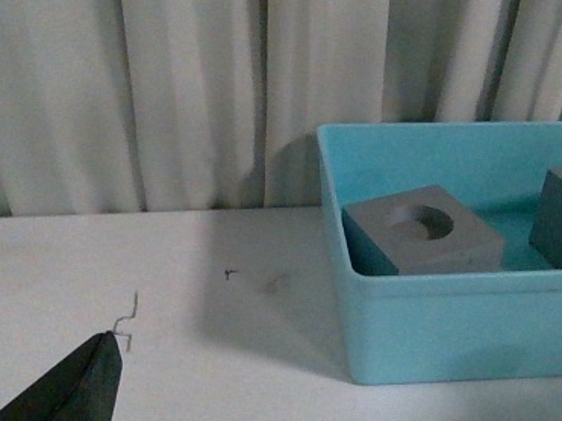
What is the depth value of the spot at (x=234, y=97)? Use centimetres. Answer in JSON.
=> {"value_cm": 56.4}
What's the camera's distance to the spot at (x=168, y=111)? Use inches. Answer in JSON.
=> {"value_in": 22.1}
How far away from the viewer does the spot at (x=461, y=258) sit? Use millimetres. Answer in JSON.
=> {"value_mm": 429}
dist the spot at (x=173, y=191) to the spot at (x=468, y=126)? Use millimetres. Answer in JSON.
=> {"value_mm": 300}
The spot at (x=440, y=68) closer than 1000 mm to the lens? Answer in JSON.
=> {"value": true}
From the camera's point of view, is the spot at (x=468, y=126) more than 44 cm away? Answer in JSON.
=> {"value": true}
